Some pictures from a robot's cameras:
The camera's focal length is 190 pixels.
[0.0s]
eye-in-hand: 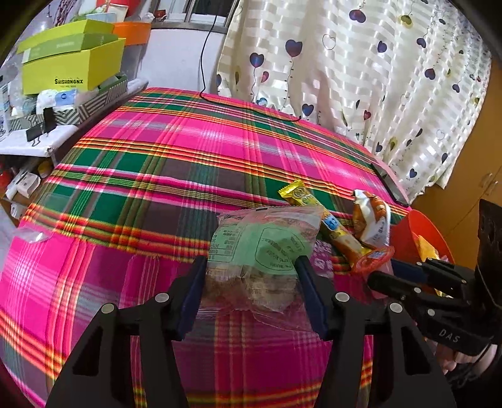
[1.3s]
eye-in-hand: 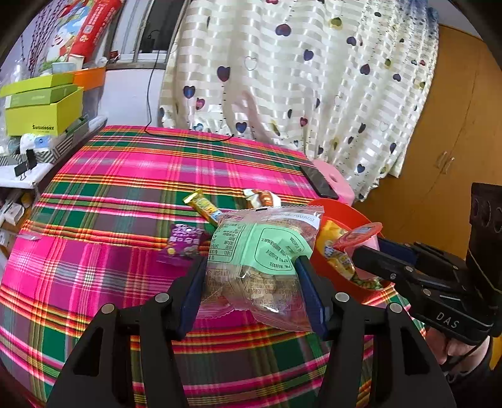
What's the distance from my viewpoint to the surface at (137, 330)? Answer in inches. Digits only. 2.4
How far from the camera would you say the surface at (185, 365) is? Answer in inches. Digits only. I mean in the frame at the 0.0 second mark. 3.8
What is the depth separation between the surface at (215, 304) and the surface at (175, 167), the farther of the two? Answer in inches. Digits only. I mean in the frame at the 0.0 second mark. 4.6
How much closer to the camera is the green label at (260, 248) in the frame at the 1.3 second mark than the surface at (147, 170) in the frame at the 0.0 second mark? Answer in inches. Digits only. 3.9
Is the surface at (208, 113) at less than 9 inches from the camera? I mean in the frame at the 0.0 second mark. No
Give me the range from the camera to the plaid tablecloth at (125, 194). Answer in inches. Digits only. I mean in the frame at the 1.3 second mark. 11.4
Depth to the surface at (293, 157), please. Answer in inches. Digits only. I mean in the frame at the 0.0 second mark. 13.0
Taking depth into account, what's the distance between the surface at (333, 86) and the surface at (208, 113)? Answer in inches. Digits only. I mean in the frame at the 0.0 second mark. 16.2
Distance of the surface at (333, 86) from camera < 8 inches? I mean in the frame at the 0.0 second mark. No
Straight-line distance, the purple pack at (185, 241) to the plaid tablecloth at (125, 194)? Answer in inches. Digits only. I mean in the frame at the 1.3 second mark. 6.7
